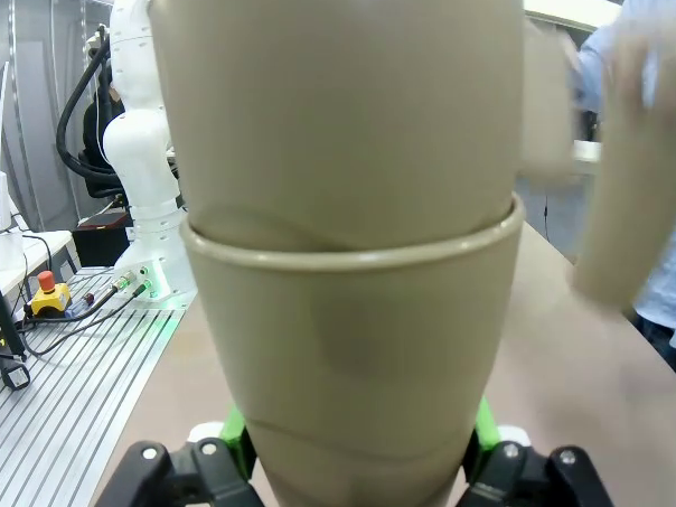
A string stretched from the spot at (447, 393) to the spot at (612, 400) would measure three hundred seventy-four millimetres.
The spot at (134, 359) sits six hundred thirty-four millimetres from the camera.
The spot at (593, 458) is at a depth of two hundred sixty-five millimetres.
